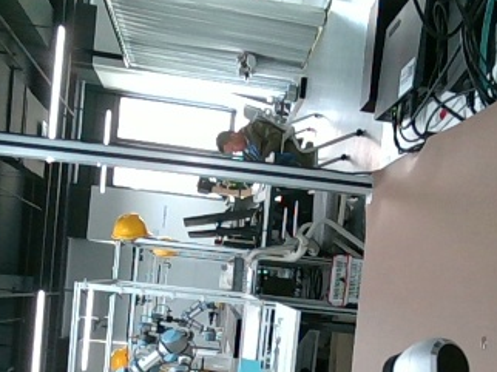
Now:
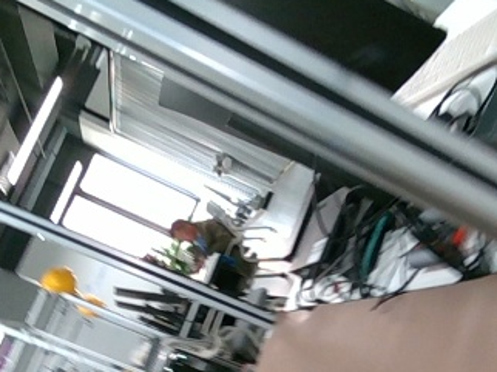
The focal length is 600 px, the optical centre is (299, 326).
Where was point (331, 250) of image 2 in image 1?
[426, 68]
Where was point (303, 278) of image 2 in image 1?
[395, 120]
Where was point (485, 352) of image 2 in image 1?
out of view
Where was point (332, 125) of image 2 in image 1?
out of view
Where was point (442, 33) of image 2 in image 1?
out of view
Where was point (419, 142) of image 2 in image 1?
out of view
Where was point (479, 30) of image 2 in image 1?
out of view
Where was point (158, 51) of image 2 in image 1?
out of view
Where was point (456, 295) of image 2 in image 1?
out of view
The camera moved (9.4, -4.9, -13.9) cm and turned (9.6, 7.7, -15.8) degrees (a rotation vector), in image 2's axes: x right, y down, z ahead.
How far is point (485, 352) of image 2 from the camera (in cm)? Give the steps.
Match in image 1: out of view, so can't triangulate
Depth ≈ 60.9 cm
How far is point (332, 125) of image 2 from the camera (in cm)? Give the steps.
Match in image 1: out of view, so can't triangulate
Depth ≈ 34.9 cm
